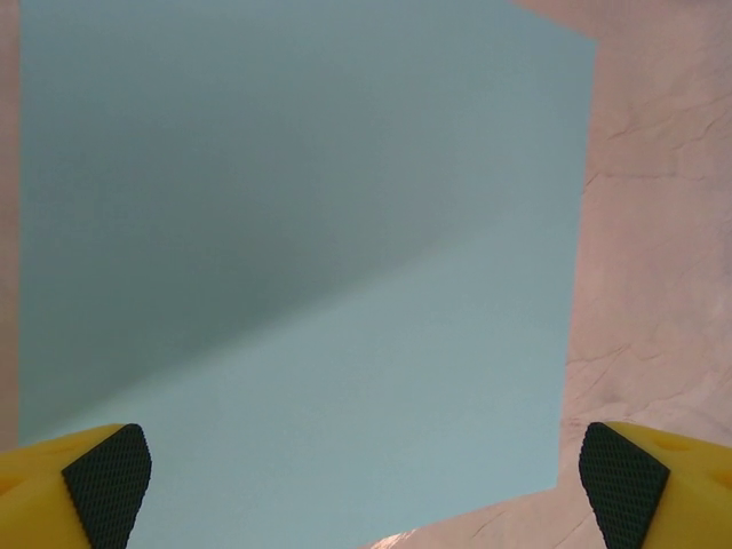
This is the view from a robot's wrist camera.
Prompt: Is the sheet at pixel (297, 252) within a radius of 4 cm around the gripper fingertips?
Response: no

